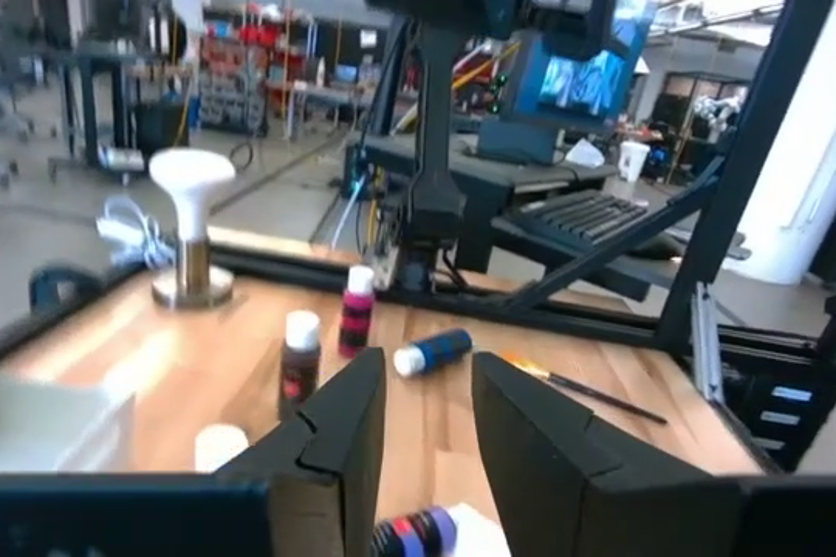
### Quick one: lateral offset from the jaws to the dark brown bottle at (302, 345)?
8 centimetres to the left

### Forward gap along the tool axis between gripper tips and the dark brown bottle at (302, 345)?
Around 27 centimetres

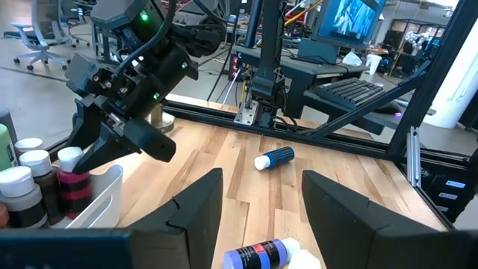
### Quick one: lateral offset from the jaws to the large green bottle at (9, 163)?
26 centimetres to the left

### Forward gap along the tool axis between gripper tips and the large green bottle at (9, 163)?
Around 14 centimetres

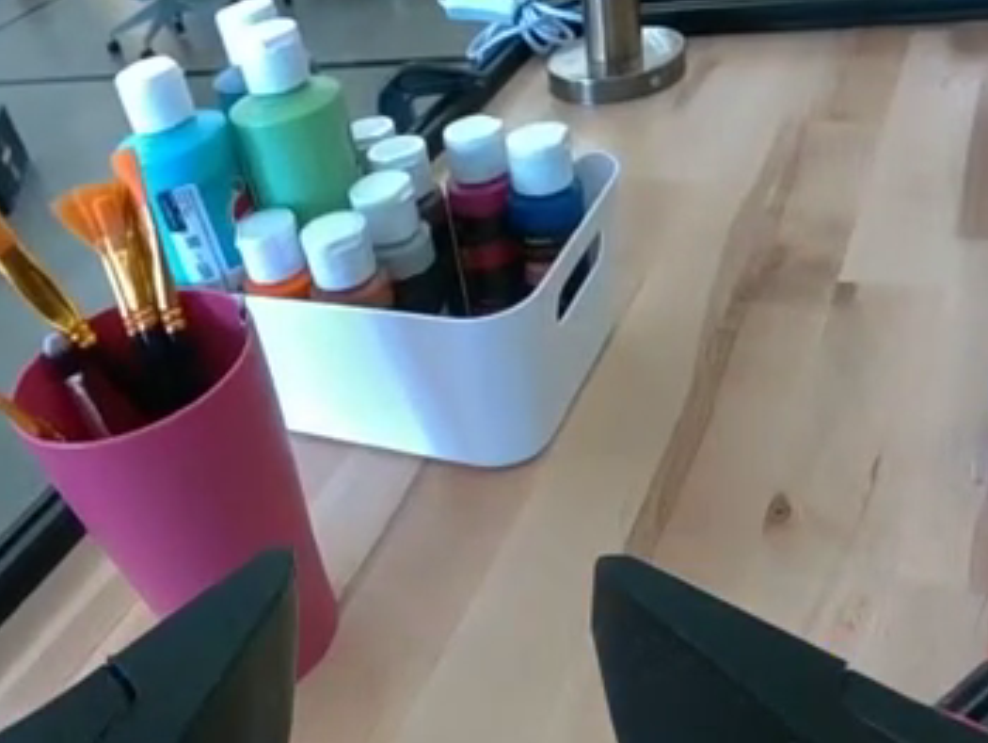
### Quick one: lateral offset from the jaws to the magenta cup at (182, 492)?
6 centimetres to the left

### Forward gap along the tool axis between gripper tips and the white cap at (540, 162)?
Around 27 centimetres

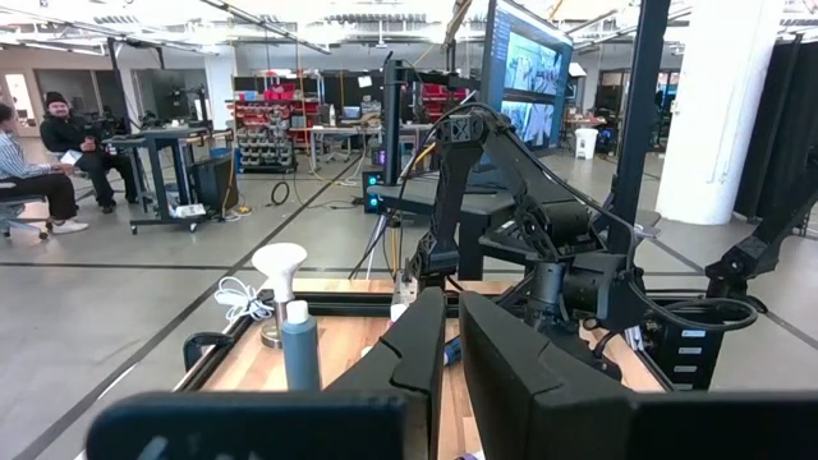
### Quick one: lateral offset from the jaws to the white cap at (299, 317)?
14 centimetres to the left

### Forward gap along the tool axis between gripper tips and the white cap at (299, 317)?
Around 32 centimetres

